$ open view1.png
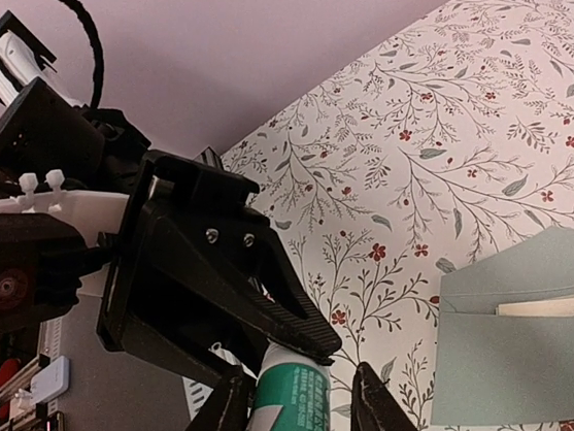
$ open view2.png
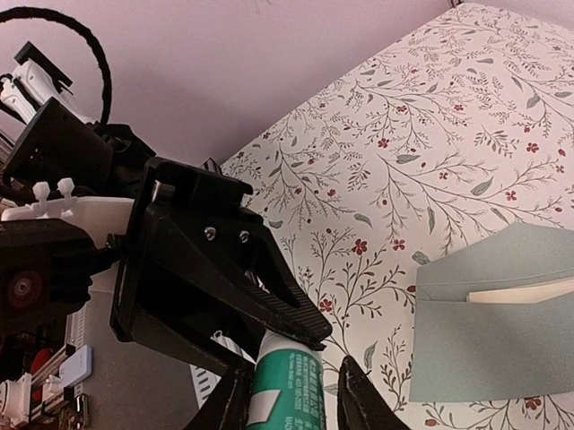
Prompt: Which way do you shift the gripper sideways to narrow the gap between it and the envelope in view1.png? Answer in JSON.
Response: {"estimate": "right"}

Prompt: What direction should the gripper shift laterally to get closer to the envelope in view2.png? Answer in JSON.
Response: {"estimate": "right"}

